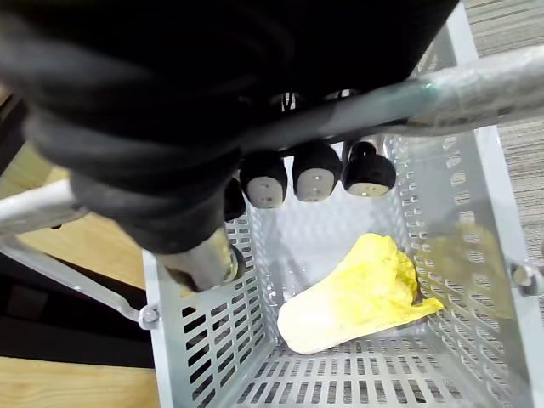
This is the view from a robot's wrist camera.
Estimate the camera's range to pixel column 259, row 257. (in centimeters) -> Roughly 39.0 cm from the viewpoint.
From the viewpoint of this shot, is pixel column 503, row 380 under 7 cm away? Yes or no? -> No
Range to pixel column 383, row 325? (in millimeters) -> Its depth is about 296 mm.
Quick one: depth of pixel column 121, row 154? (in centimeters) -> Estimated at 5.1 cm.
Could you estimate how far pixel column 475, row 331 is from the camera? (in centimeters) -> Close to 20.4 cm.
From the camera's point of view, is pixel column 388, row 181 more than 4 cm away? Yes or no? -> Yes
